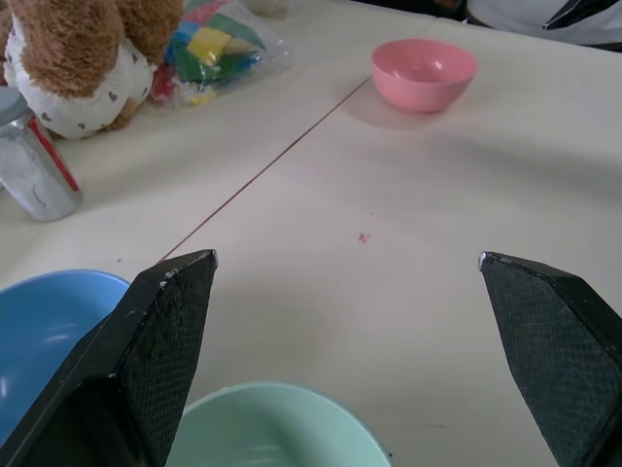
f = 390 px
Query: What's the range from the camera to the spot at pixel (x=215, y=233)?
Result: 30.5 cm
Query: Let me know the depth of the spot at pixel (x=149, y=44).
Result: 35.9 cm
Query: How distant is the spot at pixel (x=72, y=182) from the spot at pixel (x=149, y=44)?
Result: 15.4 cm
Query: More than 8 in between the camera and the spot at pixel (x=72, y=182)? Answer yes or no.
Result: yes
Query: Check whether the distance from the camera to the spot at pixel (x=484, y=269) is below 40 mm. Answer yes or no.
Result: no
